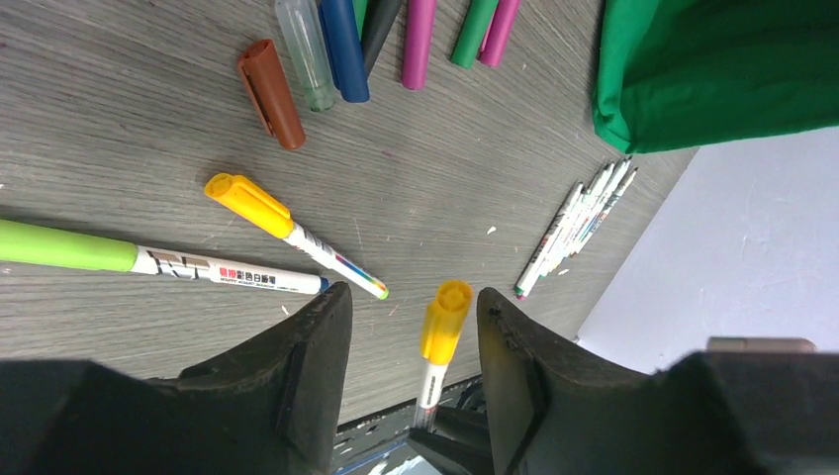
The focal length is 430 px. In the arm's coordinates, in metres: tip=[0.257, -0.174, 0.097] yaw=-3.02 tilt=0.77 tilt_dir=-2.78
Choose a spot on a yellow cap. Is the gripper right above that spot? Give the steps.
Yellow cap: pixel (445, 322)
Going straight down, the gripper lands at: (412, 291)
Offset right in the image ≈ 0.001 m
Offset up in the image ≈ -0.003 m
Image right, in the arm's axes = (cos(yaw), sin(yaw)) = (cos(-3.02), sin(-3.02)) = (-0.993, -0.121)
Image up, in the arm's axes = (-sin(yaw), cos(yaw)) = (0.121, -0.993)
Move = offset right × image right + offset up × image up = 0.001 × (-0.993, -0.121) + (-0.003) × (0.121, -0.993) = (-0.001, 0.003) m
New position = tip + move = (0.257, -0.174) + (-0.001, 0.003) = (0.256, -0.171) m
Distance to move = √((-0.001)² + 0.003²) = 0.003 m
Lined up (within 0.02 m)? 0.003 < 0.02, so yes
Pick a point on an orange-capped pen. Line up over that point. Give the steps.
Orange-capped pen: pixel (293, 233)
Going straight down, the gripper lands at: (412, 291)
Offset right in the image ≈ -0.006 m
Offset up in the image ≈ -0.015 m, after correcting for the viewing angle (in raw pixels, the point is above the landing spot)
Image right, in the arm's axes = (cos(yaw), sin(yaw)) = (cos(-3.02), sin(-3.02)) = (-0.993, -0.121)
Image up, in the arm's axes = (-sin(yaw), cos(yaw)) = (0.121, -0.993)
Move = offset right × image right + offset up × image up = -0.006 × (-0.993, -0.121) + (-0.015) × (0.121, -0.993) = (0.004, 0.016) m
New position = tip + move = (0.257, -0.174) + (0.004, 0.016) = (0.261, -0.158) m
Distance to move = √(0.004² + 0.016²) = 0.016 m
Lined up before moving (within 0.02 m)? 0.016 < 0.02, so yes
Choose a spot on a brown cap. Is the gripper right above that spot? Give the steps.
Brown cap: pixel (271, 94)
Going straight down, the gripper lands at: (412, 291)
Offset right in the image ≈ -0.003 m
Offset up in the image ≈ 0.050 m
Image right, in the arm's axes = (cos(yaw), sin(yaw)) = (cos(-3.02), sin(-3.02)) = (-0.993, -0.121)
Image up, in the arm's axes = (-sin(yaw), cos(yaw)) = (0.121, -0.993)
Move = offset right × image right + offset up × image up = -0.003 × (-0.993, -0.121) + 0.050 × (0.121, -0.993) = (0.009, -0.049) m
New position = tip + move = (0.257, -0.174) + (0.009, -0.049) = (0.266, -0.223) m
Distance to move = √(0.009² + (-0.049)²) = 0.050 m
Lined up (within 0.02 m)? 0.050 ≥ 0.02, so no
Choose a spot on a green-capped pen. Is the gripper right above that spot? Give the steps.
Green-capped pen: pixel (148, 259)
Going straight down, the gripper lands at: (412, 291)
Offset right in the image ≈ -0.062 m
Offset up in the image ≈ 0.003 m
Image right, in the arm's axes = (cos(yaw), sin(yaw)) = (cos(-3.02), sin(-3.02)) = (-0.993, -0.121)
Image up, in the arm's axes = (-sin(yaw), cos(yaw)) = (0.121, -0.993)
Move = offset right × image right + offset up × image up = -0.062 × (-0.993, -0.121) + 0.003 × (0.121, -0.993) = (0.062, 0.005) m
New position = tip + move = (0.257, -0.174) + (0.062, 0.005) = (0.319, -0.169) m
Distance to move = √(0.062² + 0.005²) = 0.062 m
Lined up (within 0.02 m)? 0.062 ≥ 0.02, so no
